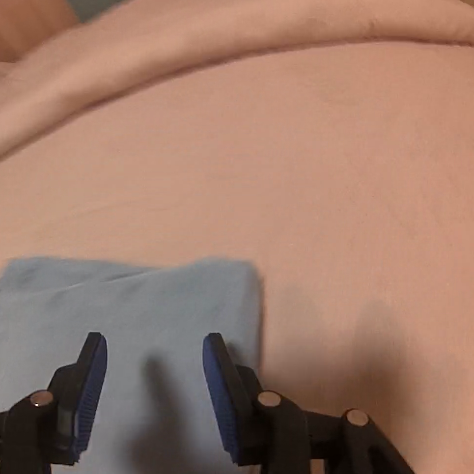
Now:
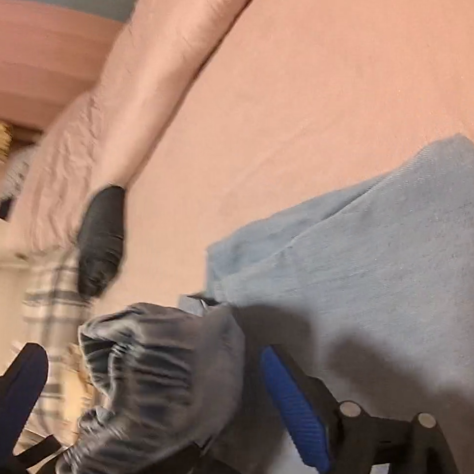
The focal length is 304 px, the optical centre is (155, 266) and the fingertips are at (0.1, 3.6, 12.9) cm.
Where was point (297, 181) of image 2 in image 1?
[104, 239]
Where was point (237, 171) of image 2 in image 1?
[67, 208]
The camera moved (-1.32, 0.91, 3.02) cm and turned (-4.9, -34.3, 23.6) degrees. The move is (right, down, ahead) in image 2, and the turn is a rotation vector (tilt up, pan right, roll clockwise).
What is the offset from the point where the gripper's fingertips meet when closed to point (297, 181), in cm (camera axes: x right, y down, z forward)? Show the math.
Same point in image 1: (104, 239)
Lens distortion: too large to triangulate
Depth by eye ≈ 21.3 cm
Right of the camera ≈ 11.1 cm
Down from the camera ≈ -6.6 cm
Offset = (right, down, depth) - fingertips = (11.1, -6.6, 21.3) - (0.1, 3.6, 12.9) = (11.0, -10.2, 8.4) cm
Between the fingers? no
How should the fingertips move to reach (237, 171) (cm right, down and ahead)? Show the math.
Same point in image 1: (67, 208)
Lens distortion: too large to triangulate
Depth by eye ≈ 29.8 cm
Right of the camera ≈ 8.5 cm
Down from the camera ≈ -9.8 cm
Offset = (right, down, depth) - fingertips = (8.5, -9.8, 29.8) - (0.1, 3.6, 12.9) = (8.4, -13.4, 16.9) cm
Between the fingers? no
